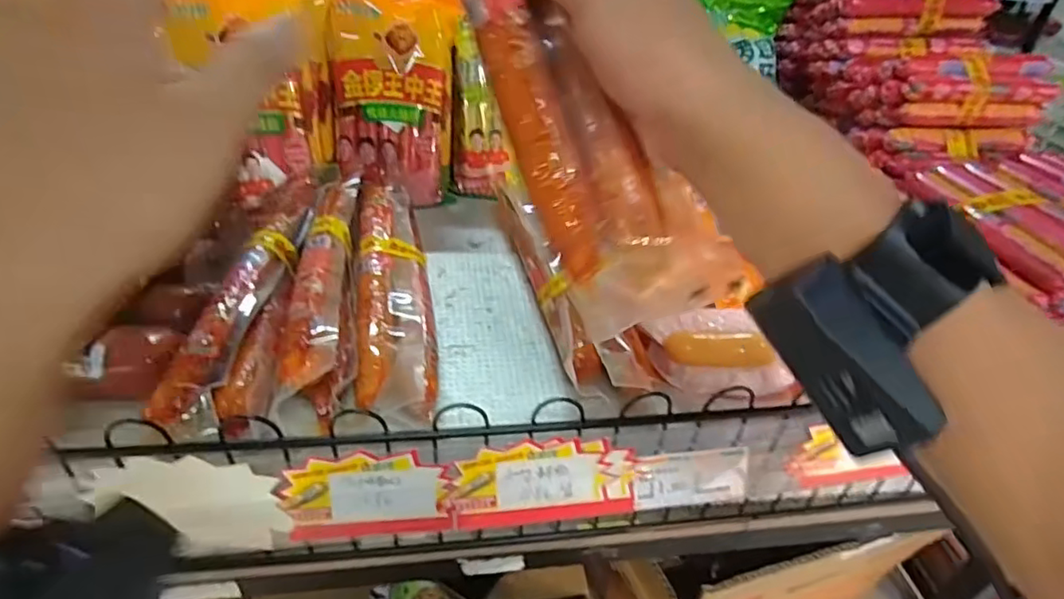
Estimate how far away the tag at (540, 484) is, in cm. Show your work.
Edges: (447, 493), (634, 472)
Physical size ≈ 12.0 cm
Size in the image = √((634 − 447)² + (493 − 472)²) = 188 px
Focal length ≈ 590 px
Depth = focal length × physical size / size in the image = 590 × 12.0 / 188 = 37.7 cm
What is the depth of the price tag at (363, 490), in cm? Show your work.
Edges: (275, 494), (446, 480)
Physical size ≈ 10.6 cm
Size in the image = √((446 − 275)² + (494 − 480)²) = 172 px
Depth = focal length × physical size / size in the image = 590 × 10.6 / 172 = 36.4 cm
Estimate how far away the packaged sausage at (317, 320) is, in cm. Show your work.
Edges: (329, 186), (322, 433)
Physical size ≈ 18.7 cm
Size in the image = √((329 − 322)² + (433 − 186)²) = 247 px
Depth = focal length × physical size / size in the image = 590 × 18.7 / 247 = 44.7 cm
